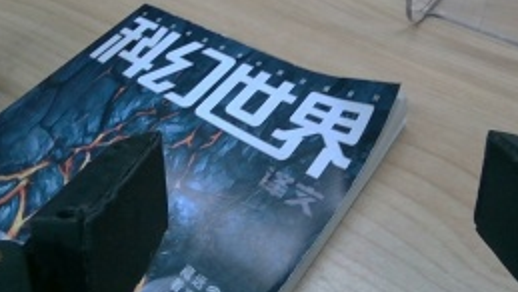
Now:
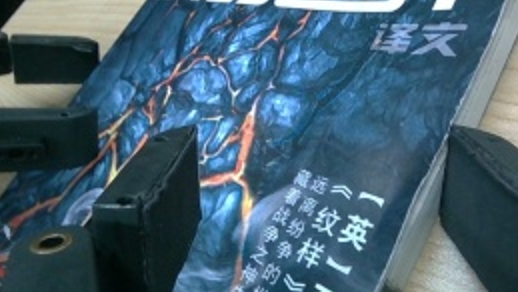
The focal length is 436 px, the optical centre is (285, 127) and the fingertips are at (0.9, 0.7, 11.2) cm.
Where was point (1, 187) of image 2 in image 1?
out of view
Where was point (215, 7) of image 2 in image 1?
[144, 91]
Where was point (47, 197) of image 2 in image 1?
out of view
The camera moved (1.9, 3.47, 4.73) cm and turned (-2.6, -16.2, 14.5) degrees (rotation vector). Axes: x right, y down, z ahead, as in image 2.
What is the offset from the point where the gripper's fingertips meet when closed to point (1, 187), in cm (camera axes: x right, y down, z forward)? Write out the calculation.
Match in image 1: out of view, so can't triangulate
Depth by eye ≈ 22.8 cm
Right of the camera ≈ -15.0 cm
Down from the camera ≈ 3.1 cm
Offset = (right, down, depth) − fingertips = (-15.0, 3.1, 22.8) − (0.9, 0.7, 11.2) = (-15.9, 2.4, 11.6) cm
Between the fingers? no
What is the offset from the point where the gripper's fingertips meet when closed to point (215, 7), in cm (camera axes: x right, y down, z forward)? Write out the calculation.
Match in image 1: (144, 91)
Lens distortion: small
With the camera's turn undone = (144, 91) rotated by (2.6, 16.2, -14.5) degrees = (264, 93)
Disparity in y = 93 − 7 = 86 px
Pixels from centre = 93 − 127 = -34 px
Depth = (focal length × move down − pixels from centre × move ahead) ÷ disparity = (436 × 3.47 − (-34) × 4.73) ÷ 86 = (1512.92 − (-160.82)) ÷ 86 = 1673.74 ÷ 86 = 19.5 cm
Right of the camera = (x − centre x) × depth ÷ focal length = (215 − 285) × 19.5 ÷ 436 = -3.1 cm
Down from the camera = (y − centre y) × depth ÷ focal length = (7 − 127) × 19.5 ÷ 436 = -5.4 cm
Offset = (right, down, depth) − fingertips = (-3.1, -5.4, 19.5) − (0.9, 0.7, 11.2) = (-4.0, -6.1, 8.3) cm
Between the fingers? no
